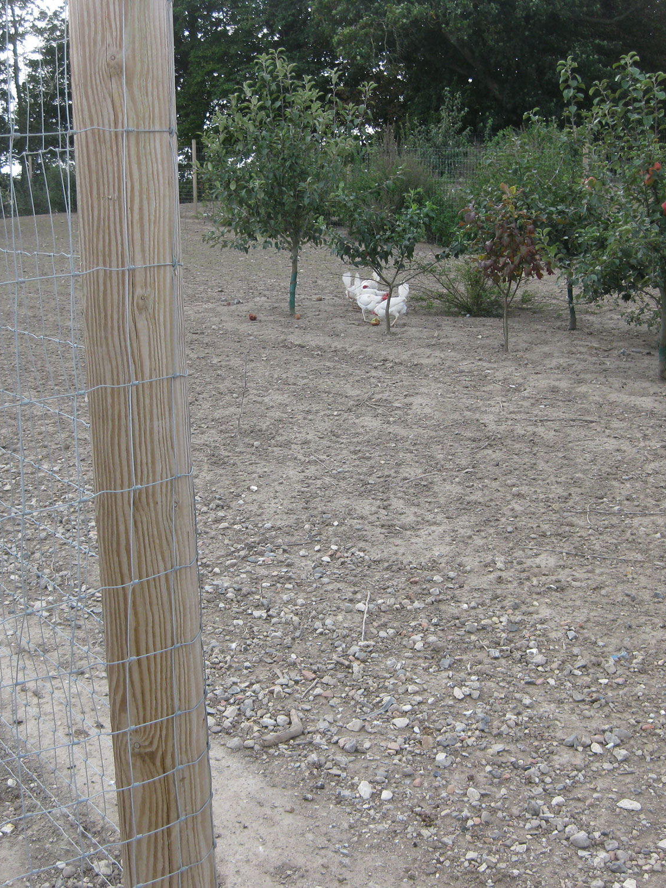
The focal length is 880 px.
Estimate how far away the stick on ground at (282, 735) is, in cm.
289.5
